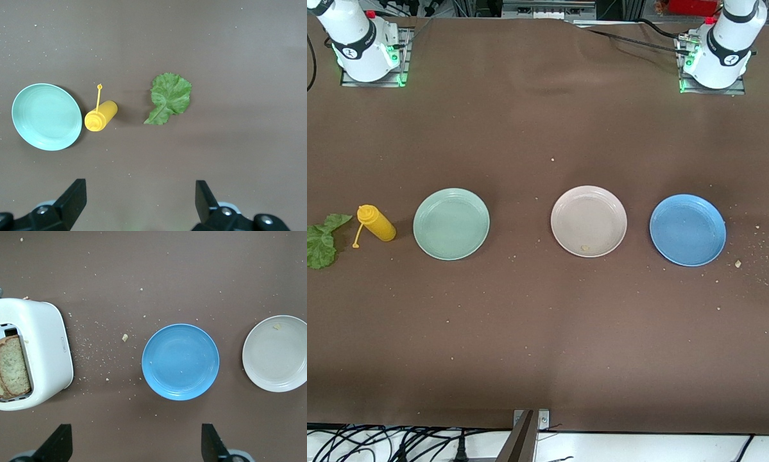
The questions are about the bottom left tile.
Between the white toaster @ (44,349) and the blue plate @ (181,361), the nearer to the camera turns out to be the white toaster.
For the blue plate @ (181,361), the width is 19.8 cm.
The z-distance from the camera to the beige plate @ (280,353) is 57.5 cm.
